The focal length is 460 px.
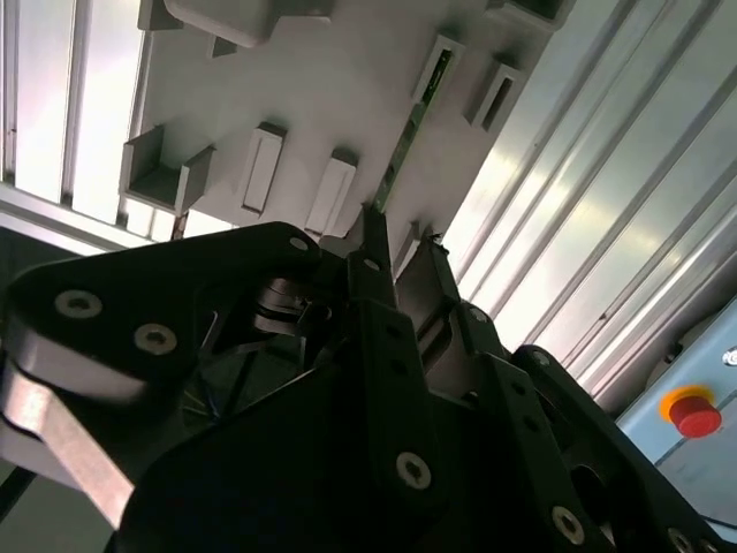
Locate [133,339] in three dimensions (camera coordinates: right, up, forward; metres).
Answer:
(-0.035, -0.010, 0.068)

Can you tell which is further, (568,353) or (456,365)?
(568,353)

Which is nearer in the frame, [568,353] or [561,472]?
[561,472]

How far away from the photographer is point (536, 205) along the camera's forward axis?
0.303 metres

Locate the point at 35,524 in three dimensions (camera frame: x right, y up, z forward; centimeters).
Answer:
(-95.8, -72.5, 130.5)

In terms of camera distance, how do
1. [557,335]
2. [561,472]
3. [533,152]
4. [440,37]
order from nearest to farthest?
[561,472] < [440,37] < [533,152] < [557,335]

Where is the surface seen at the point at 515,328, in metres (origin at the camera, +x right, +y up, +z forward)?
(0.116, -0.043, 0.355)

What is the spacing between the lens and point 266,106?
0.272 metres

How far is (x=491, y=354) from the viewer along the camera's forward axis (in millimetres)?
102

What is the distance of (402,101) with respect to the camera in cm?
26.7

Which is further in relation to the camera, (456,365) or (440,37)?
(440,37)

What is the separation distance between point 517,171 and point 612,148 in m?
0.058

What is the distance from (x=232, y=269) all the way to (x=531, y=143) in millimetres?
244

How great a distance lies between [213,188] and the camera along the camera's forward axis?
0.986 ft

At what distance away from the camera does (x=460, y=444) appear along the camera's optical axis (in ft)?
0.267

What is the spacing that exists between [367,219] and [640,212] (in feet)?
0.794

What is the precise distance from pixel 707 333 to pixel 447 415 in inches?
12.13

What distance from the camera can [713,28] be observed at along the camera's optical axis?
24.6cm

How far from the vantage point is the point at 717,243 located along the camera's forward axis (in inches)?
12.13

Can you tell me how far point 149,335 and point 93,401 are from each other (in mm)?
12

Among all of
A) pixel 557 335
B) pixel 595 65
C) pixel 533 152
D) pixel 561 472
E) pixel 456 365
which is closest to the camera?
pixel 561 472

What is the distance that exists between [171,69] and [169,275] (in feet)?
0.763

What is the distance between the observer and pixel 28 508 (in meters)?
1.303
